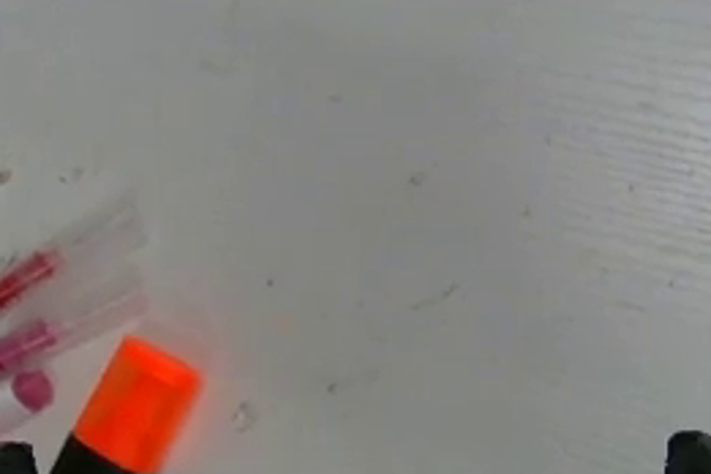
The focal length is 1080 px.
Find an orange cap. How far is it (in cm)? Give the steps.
Position in the image: (137, 409)
Endpoints: (110, 457), (167, 355)
Span in the image = √((167 − 110)² + (457 − 355)²) = 117 px
True span ≈ 3.2 cm
Depth = focal length × true span / span in the image = 1080 × 3.2 / 117 = 29.5 cm
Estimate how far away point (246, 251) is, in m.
0.314
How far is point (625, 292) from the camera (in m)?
0.293
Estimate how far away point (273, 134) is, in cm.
31.7
